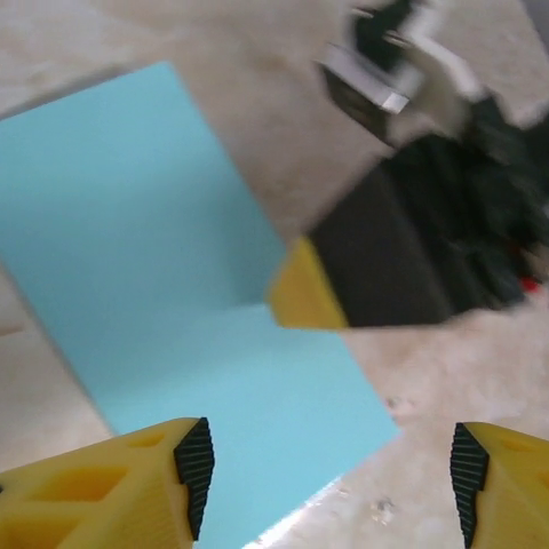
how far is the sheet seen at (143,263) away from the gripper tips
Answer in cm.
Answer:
Measured at the fingertips, my distance to the sheet seen at (143,263) is 14.4 cm.
